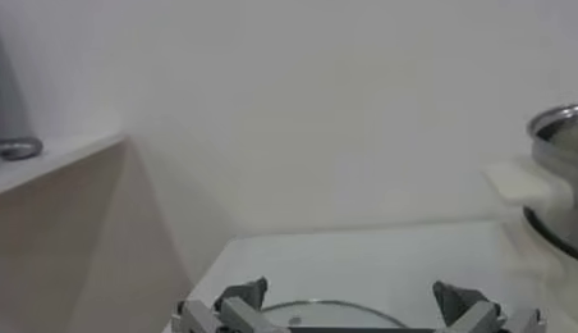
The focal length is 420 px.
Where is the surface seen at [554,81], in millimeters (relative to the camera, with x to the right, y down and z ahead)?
(400, -129, 597)

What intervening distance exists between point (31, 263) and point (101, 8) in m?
0.546

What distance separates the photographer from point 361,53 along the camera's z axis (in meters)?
0.651

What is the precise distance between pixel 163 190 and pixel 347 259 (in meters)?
0.373

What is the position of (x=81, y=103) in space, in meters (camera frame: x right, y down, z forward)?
(-0.361, -0.109, 0.786)

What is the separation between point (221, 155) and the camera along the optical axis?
75.2 cm

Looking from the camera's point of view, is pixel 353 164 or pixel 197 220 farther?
pixel 197 220

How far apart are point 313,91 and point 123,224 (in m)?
0.454

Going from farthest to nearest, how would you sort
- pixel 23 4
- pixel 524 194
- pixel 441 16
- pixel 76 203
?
1. pixel 76 203
2. pixel 23 4
3. pixel 441 16
4. pixel 524 194

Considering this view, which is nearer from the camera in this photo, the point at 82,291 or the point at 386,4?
the point at 386,4

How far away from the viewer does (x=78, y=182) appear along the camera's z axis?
0.836m

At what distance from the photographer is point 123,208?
0.830 meters

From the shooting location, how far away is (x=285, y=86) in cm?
69.2

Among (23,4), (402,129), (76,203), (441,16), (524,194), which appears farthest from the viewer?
(76,203)

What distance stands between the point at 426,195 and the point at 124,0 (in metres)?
0.584

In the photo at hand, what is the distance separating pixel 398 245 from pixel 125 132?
1.678 feet

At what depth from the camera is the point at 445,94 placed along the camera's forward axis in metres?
0.638

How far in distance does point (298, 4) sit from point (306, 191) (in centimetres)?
30.1

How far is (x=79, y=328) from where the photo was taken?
0.947 metres

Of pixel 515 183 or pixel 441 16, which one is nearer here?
pixel 515 183

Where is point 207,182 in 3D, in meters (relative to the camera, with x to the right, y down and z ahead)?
(-0.142, 0.030, 0.773)

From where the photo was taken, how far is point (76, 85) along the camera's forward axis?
30.64 inches

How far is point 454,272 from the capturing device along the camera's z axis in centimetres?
54.3
